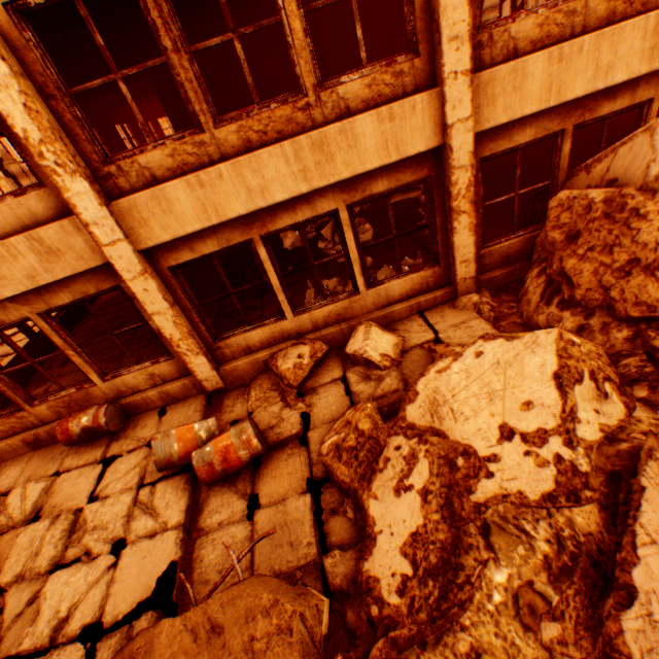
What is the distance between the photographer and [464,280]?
19.3 ft

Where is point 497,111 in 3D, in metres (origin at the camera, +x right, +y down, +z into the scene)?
(2.33, -3.01, 4.55)

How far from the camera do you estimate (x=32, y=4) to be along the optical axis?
3383 millimetres

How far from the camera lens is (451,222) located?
5.26 metres

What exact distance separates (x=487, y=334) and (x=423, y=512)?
80.9 inches

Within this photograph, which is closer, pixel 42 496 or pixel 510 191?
pixel 42 496

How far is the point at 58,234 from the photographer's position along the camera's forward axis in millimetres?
4402

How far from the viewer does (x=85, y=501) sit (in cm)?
499

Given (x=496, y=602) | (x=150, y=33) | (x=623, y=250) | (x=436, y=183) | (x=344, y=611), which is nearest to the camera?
(x=496, y=602)

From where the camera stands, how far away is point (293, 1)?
3678 millimetres

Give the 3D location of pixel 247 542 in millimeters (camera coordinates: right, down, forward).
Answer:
(-988, 2566, 3977)

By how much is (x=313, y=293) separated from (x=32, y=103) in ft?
16.4

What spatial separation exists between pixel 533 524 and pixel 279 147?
4.86m

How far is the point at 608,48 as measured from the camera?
4.38 m

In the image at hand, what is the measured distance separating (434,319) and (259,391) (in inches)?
132

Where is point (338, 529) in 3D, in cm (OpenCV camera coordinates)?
(10, 227, 373)

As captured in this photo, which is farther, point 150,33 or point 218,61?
point 218,61

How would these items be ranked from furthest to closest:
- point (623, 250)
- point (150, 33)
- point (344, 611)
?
point (150, 33)
point (623, 250)
point (344, 611)

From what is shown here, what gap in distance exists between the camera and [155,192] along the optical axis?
4.34 meters

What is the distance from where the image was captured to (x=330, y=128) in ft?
14.1

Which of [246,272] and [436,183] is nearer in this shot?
[436,183]

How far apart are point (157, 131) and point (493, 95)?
88.0ft

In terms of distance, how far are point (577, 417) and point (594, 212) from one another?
286 centimetres
